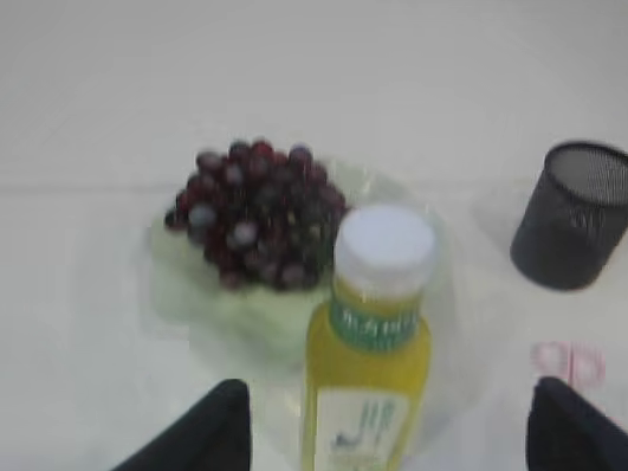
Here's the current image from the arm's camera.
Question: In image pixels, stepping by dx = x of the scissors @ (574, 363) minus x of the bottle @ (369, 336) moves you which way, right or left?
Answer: Right

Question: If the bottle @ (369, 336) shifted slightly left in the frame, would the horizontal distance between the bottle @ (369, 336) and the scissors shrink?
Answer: No

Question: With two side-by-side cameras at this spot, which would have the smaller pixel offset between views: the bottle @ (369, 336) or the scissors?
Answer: The scissors

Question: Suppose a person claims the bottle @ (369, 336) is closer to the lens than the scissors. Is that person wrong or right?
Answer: Right

